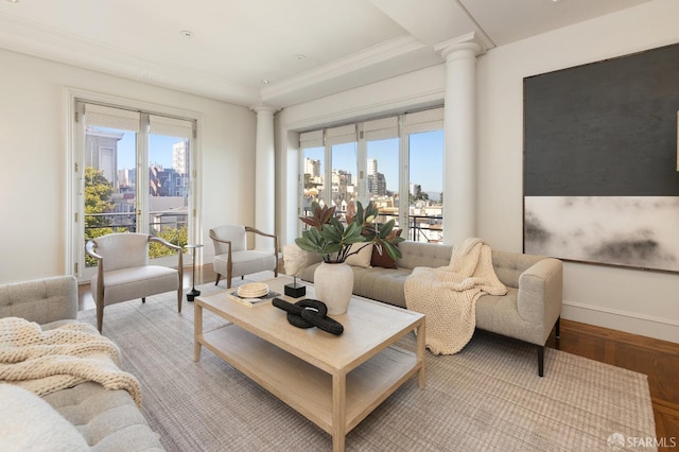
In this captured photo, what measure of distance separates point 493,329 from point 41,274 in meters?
4.98

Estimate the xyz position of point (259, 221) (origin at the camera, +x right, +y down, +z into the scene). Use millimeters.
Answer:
(-1442, -86, 5742)

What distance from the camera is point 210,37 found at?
3.57 metres

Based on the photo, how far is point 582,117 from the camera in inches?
114

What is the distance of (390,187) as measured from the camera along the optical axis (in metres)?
4.67

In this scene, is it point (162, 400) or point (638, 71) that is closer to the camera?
point (162, 400)

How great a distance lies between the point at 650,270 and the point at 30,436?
3784mm

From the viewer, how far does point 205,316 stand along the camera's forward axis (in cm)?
299

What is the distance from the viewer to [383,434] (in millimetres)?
1555

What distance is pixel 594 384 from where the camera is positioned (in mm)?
1974

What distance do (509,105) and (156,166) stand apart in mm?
4799

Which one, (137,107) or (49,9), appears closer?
(49,9)

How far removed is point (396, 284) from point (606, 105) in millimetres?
2415

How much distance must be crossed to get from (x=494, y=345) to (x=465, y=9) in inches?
111

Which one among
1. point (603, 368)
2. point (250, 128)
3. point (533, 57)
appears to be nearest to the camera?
point (603, 368)

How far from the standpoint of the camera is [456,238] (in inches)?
136

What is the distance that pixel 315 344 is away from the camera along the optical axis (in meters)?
1.58

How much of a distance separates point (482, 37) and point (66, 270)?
553cm

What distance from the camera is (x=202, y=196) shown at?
5230mm

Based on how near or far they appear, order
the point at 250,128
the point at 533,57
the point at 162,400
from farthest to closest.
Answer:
1. the point at 250,128
2. the point at 533,57
3. the point at 162,400

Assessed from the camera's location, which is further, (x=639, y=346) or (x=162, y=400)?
(x=639, y=346)

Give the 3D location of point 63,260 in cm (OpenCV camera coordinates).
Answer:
(-349, 44, 403)

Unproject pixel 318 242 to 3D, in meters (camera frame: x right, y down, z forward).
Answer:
(-0.13, 0.10, 2.03)
